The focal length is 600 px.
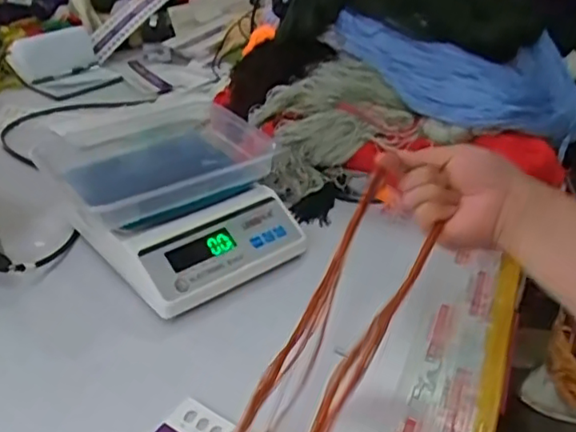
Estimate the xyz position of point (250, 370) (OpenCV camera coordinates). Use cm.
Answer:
(-3.6, 14.9, 58.0)

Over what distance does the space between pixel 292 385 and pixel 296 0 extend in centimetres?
60.6

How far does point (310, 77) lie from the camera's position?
2.617 ft

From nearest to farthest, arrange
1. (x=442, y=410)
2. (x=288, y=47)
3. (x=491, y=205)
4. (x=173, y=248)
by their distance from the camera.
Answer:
(x=491, y=205), (x=442, y=410), (x=173, y=248), (x=288, y=47)

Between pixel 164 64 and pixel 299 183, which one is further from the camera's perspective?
pixel 164 64

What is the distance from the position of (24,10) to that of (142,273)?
2.840 feet

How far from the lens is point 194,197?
642 mm

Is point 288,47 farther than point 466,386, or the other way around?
point 288,47

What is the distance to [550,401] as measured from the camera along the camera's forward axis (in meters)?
1.25

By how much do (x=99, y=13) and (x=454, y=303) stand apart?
96.5cm

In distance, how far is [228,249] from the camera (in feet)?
2.13

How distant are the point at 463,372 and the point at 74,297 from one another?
1.268 ft

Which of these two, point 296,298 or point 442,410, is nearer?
point 442,410

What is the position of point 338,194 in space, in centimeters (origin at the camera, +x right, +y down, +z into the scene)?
(6.7, -2.8, 79.8)

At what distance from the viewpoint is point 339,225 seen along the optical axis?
0.76m

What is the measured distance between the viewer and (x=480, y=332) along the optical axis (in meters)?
0.60

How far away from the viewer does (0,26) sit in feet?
3.75

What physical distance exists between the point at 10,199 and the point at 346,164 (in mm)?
423

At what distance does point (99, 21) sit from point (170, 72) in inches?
8.50

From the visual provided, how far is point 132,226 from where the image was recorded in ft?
2.03

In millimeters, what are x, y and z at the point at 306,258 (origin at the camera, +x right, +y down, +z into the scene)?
(21, 48, 680)

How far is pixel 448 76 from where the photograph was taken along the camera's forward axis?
2.416 ft

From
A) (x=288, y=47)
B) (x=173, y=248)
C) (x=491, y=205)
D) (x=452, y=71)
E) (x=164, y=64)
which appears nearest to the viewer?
(x=491, y=205)
